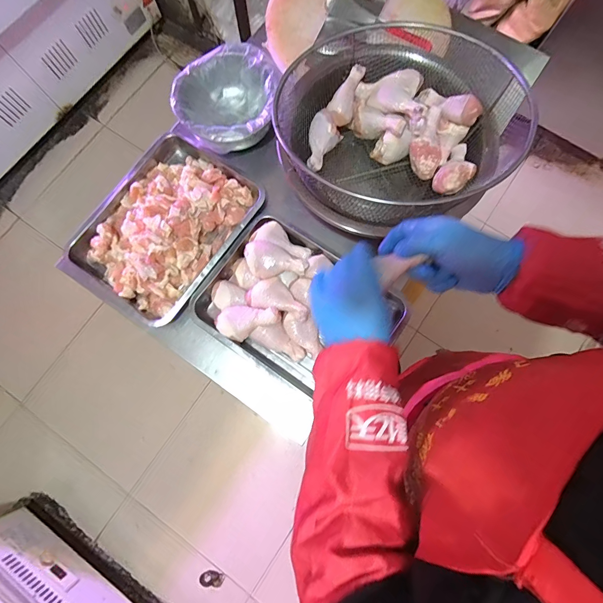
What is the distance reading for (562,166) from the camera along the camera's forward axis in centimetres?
157.4

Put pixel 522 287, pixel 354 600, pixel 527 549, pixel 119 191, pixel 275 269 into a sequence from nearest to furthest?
pixel 527 549
pixel 354 600
pixel 522 287
pixel 275 269
pixel 119 191

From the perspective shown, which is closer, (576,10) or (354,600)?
(354,600)

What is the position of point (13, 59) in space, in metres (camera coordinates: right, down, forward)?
(-1.137, -0.953, 1.346)

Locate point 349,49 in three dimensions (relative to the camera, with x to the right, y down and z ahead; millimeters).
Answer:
(89, -464, 630)

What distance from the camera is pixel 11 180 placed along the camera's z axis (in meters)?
1.565

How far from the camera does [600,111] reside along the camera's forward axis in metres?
1.341

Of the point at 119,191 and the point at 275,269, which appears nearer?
the point at 275,269

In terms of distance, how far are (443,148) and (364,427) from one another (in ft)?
1.620

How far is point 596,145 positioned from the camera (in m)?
1.441

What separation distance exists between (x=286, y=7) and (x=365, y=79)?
0.295 meters

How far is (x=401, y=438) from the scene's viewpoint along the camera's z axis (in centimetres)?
34.8

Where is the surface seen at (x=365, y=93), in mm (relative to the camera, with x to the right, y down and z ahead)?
(120, -393, 645)

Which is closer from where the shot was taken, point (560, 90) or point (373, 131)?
point (373, 131)

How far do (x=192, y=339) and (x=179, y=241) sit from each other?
18.4 cm

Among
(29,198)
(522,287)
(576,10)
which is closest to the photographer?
(522,287)

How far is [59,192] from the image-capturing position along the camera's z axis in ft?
5.503

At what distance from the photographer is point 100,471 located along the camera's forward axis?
52.55 inches

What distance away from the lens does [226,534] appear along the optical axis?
1307mm

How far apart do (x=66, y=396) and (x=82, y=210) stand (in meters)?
0.939

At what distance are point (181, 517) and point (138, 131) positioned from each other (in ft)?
5.788

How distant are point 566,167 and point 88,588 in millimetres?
2498

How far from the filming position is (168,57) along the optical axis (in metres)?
1.701
